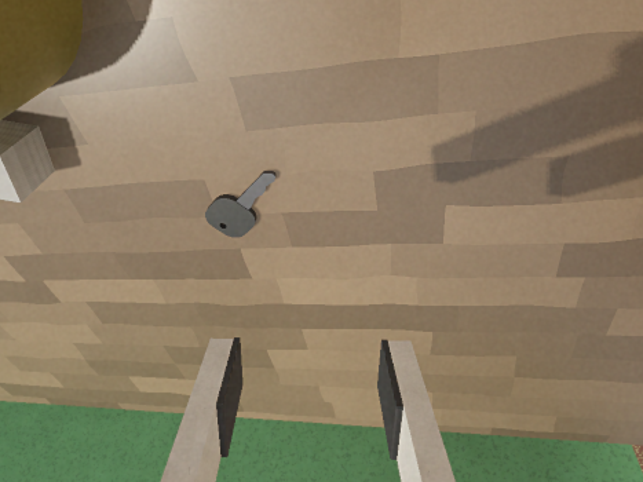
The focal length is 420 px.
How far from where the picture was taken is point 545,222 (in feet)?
0.656

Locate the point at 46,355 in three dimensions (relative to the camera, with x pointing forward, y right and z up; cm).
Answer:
(36.4, -23.3, -9.6)

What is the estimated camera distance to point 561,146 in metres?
0.172

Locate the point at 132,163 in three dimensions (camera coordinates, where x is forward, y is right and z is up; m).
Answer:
(0.207, -0.094, 0.039)

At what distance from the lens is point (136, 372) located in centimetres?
36.2

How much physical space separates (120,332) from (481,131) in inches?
11.23

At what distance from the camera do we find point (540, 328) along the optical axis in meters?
0.254

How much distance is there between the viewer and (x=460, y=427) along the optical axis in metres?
0.350

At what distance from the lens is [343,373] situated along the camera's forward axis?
0.318 metres

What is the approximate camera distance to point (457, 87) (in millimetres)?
161

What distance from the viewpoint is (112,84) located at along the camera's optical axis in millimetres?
178
